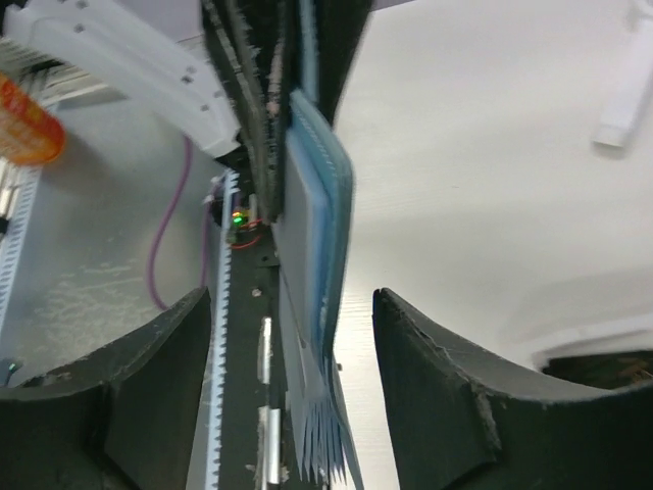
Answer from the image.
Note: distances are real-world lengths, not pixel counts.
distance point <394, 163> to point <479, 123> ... 4.2 inches
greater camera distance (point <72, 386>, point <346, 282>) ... Point <346, 282>
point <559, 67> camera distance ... 20.4 inches
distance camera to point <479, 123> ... 20.4 inches
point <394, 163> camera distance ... 20.7 inches
